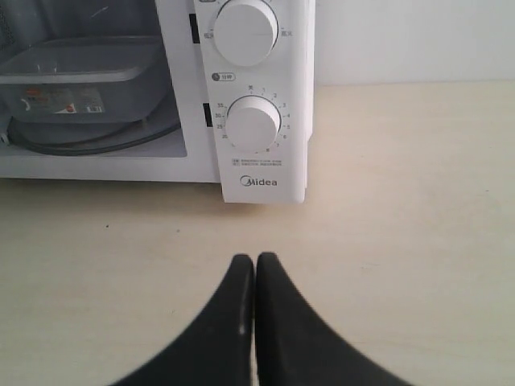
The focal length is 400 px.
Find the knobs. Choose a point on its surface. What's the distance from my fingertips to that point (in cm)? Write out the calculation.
Where the fingertips would meet: pixel (254, 281), depth ≈ 12.0 cm
Knobs: pixel (252, 125), depth ≈ 32.0 cm
Ahead = object depth - fingertip depth = 32.0 - 12.0 = 20.0 cm
Right of the fingertips ≈ -0.2 cm
Down from the fingertips ≈ -7.4 cm
Straight-line distance = √(ahead² + right² + down²) = √(20.0² + (-0.2)² + (-7.4)²) = 21.3 cm
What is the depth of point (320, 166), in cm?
46.9
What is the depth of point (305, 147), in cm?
36.0
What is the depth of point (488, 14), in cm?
57.4
